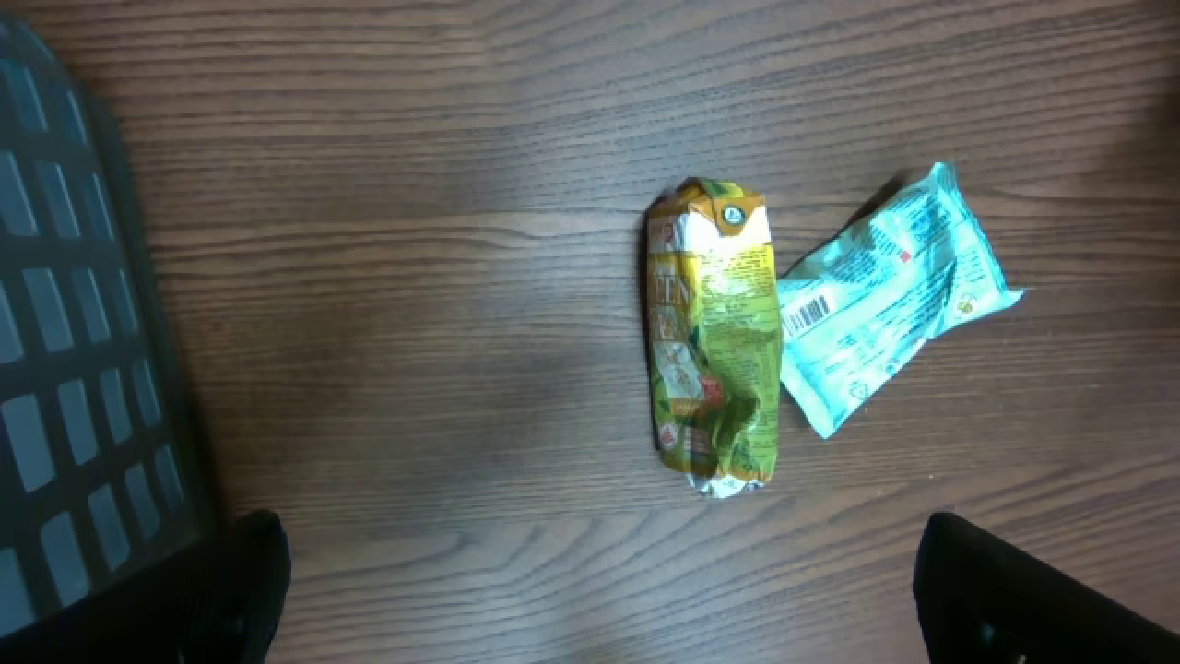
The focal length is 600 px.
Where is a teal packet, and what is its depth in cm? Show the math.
Location: (904, 279)
Opposite edges: (837, 234), (919, 350)
Size in pixels = √((919 - 837)² + (350 - 234)²) = 142 px
True size ≈ 7.2 cm
Distance from the camera = focal length × true size / size in pixels = 600 × 7.2 / 142 = 30.4 cm
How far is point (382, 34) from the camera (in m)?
0.274
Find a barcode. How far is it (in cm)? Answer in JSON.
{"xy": [814, 312], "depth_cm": 29.4}
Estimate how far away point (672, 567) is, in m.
0.326
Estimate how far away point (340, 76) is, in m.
0.274
